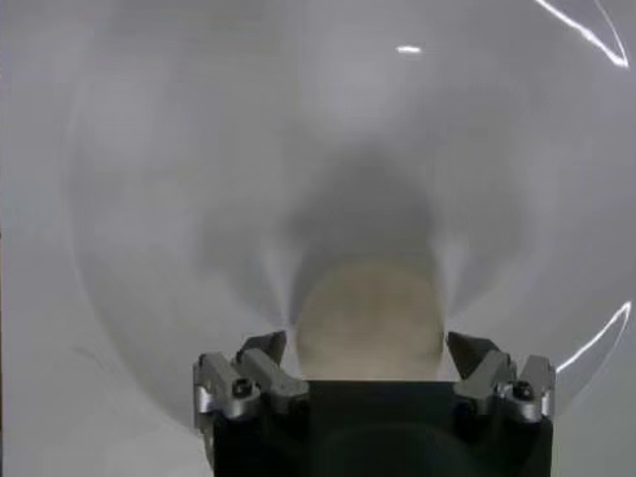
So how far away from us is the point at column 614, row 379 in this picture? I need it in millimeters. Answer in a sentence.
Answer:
Relative to the camera, the point at column 614, row 379 sits at a depth of 249 mm.
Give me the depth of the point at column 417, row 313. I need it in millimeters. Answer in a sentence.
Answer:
The point at column 417, row 313 is at a depth of 252 mm.
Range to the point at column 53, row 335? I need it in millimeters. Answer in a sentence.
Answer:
The point at column 53, row 335 lies at roughly 248 mm from the camera.
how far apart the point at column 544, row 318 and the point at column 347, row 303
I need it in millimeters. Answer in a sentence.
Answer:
Measured in 3D, the distance from the point at column 544, row 318 to the point at column 347, row 303 is 118 mm.
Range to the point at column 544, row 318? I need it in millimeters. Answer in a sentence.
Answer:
The z-distance from the camera to the point at column 544, row 318 is 243 mm.
